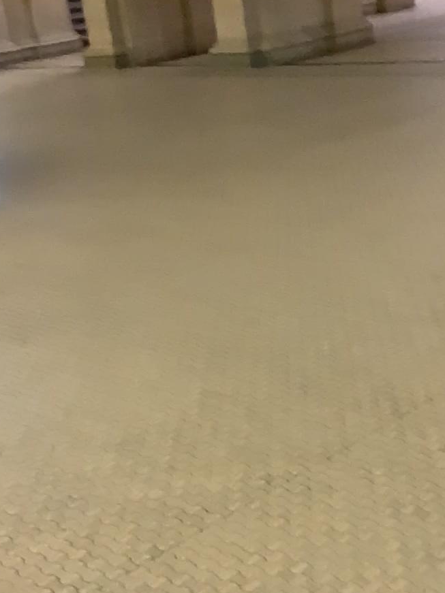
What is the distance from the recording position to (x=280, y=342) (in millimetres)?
3920

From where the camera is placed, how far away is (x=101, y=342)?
13.8 feet

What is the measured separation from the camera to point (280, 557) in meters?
2.50

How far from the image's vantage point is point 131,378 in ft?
12.4

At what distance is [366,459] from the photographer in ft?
9.57

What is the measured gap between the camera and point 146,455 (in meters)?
3.15

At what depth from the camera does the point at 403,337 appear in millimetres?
3796

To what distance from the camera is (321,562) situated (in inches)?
96.7
